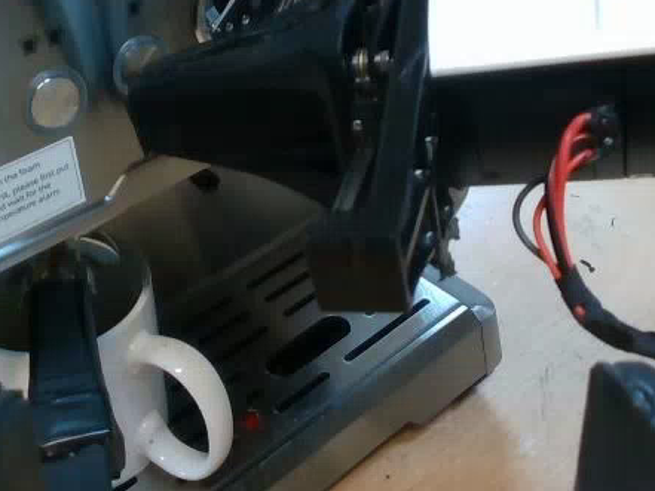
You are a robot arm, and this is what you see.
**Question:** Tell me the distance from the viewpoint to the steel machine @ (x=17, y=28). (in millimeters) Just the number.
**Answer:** 232

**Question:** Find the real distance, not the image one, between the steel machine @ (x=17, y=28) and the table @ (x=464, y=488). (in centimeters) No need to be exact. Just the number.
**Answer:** 35

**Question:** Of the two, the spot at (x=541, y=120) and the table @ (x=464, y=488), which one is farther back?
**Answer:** table @ (x=464, y=488)

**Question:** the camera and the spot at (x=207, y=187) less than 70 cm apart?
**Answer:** yep

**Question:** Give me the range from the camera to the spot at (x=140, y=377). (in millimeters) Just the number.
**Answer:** 375

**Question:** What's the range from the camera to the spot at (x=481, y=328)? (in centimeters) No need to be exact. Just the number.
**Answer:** 50

